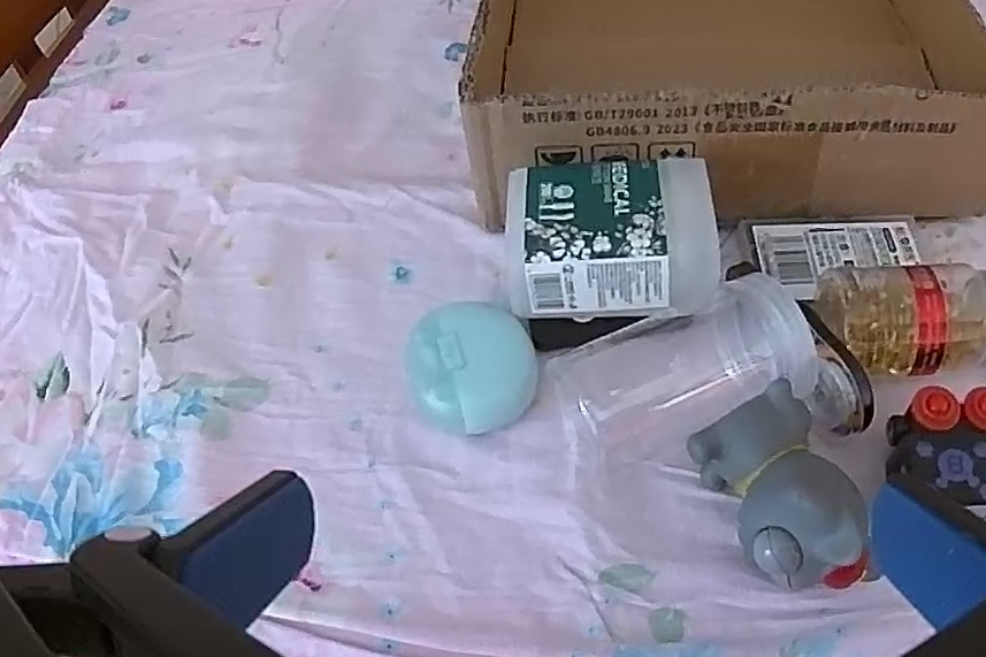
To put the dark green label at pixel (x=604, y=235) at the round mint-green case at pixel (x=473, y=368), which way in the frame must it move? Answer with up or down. down
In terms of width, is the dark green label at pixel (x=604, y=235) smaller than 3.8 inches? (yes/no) Yes.
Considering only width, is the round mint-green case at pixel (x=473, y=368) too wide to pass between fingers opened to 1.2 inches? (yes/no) Yes.
